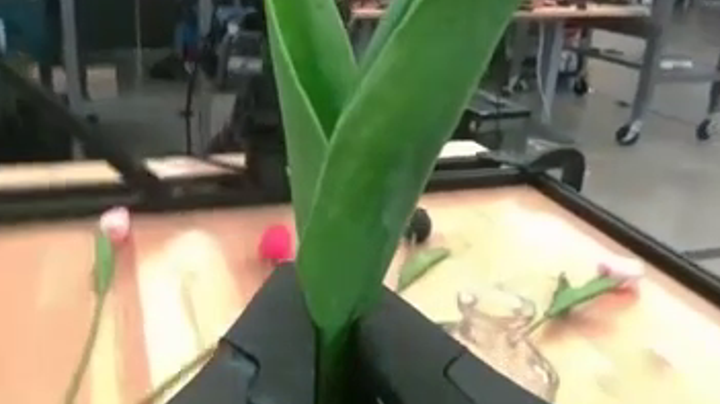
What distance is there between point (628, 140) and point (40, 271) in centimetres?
382.1

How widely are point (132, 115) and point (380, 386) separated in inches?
134.65

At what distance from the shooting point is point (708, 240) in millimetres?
2857

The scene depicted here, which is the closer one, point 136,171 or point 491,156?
point 136,171

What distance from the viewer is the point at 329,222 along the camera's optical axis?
0.285ft

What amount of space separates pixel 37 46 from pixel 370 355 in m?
2.827

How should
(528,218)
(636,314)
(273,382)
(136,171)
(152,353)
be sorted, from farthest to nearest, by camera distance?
1. (528,218)
2. (136,171)
3. (636,314)
4. (152,353)
5. (273,382)

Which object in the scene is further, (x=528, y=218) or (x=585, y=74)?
(x=585, y=74)

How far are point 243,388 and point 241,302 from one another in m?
0.569

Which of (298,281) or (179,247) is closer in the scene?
(298,281)

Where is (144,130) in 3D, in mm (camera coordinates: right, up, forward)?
(-1089, 361, 3231)

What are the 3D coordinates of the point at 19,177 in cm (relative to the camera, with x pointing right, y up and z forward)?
(-44.4, 3.1, 81.4)

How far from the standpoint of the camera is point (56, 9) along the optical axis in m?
2.601

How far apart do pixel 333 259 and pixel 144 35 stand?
3.734 m

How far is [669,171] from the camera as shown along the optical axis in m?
3.569

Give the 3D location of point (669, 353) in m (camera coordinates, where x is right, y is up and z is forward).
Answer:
(0.257, -0.127, 0.607)

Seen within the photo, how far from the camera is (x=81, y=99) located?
9.005 ft

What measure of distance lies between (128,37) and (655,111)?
324.8 centimetres

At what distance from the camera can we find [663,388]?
562 millimetres

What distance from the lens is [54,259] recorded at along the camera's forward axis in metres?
0.655

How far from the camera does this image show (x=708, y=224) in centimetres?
300.3

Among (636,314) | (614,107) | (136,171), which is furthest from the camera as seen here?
(614,107)

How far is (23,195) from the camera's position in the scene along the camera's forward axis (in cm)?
75.0
